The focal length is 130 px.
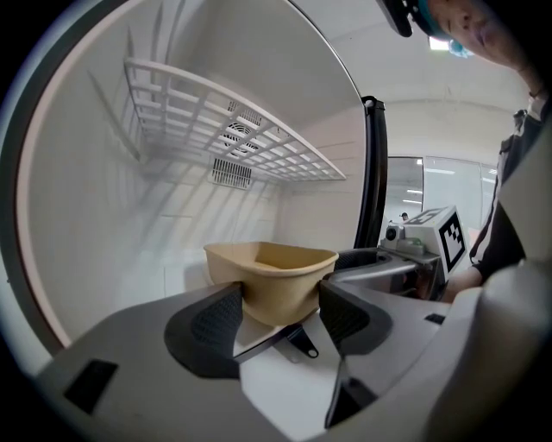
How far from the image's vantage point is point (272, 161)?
22.7cm

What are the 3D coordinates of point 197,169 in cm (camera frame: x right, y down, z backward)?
(-15.3, -9.4, -21.4)

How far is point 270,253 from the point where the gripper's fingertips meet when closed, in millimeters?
65

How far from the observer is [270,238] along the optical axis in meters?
0.368

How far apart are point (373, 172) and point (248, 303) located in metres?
0.321

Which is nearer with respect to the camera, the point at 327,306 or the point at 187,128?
the point at 327,306

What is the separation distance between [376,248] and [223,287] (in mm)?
206

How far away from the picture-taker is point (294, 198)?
35.9 centimetres

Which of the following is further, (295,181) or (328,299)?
(295,181)

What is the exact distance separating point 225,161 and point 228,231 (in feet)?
0.497

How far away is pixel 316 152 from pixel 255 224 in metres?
0.223

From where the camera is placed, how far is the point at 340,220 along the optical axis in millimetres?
274

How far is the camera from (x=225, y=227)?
27.2 centimetres

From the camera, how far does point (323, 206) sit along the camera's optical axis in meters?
0.301

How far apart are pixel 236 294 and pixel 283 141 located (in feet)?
0.558

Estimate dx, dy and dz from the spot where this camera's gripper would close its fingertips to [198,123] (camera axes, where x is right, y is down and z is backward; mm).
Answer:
(-100, -165, -6)

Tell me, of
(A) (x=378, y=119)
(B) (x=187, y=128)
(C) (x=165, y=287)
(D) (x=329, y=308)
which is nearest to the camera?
(D) (x=329, y=308)

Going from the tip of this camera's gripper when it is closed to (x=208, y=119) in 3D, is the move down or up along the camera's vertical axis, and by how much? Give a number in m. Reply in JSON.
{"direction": "up", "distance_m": 0.167}

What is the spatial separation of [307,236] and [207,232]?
0.768 feet

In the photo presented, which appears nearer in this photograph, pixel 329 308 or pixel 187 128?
pixel 329 308

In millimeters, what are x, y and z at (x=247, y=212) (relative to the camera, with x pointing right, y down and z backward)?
(-72, -16, -306)

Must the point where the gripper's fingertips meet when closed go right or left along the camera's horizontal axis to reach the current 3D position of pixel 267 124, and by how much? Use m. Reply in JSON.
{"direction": "left", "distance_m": 0.019}

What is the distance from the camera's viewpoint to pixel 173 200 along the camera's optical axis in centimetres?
19.3

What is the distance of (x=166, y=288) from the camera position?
190mm

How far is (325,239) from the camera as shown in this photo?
11.60 inches

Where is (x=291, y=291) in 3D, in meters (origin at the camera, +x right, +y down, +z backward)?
(0.009, 0.047, -0.078)

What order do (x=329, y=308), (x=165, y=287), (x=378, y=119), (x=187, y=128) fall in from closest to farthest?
(x=329, y=308)
(x=187, y=128)
(x=165, y=287)
(x=378, y=119)
